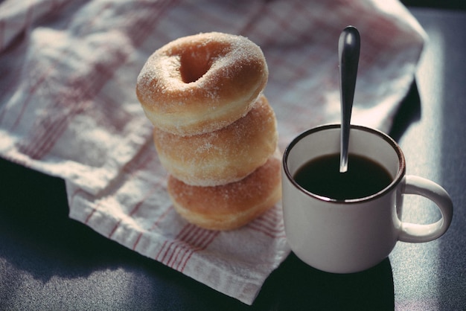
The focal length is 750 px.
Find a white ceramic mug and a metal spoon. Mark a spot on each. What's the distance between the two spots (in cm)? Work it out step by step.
White ceramic mug: pixel (353, 218), depth: about 48.4 cm
Metal spoon: pixel (347, 84), depth: about 48.8 cm
Difference in the image plane: about 8.7 cm
Depth difference = 48.8 - 48.4 = 0.4 cm
Total distance = sqrt(difference in the image plane^2 + depth difference^2) = sqrt(8.7^2 + 0.4^2) = 8.7 cm
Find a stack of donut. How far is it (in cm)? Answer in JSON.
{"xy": [214, 128], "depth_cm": 52.5}
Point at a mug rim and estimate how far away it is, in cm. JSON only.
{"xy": [352, 126], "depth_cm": 52.7}
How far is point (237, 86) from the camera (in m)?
0.509
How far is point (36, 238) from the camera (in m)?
0.590
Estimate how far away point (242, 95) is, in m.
0.513
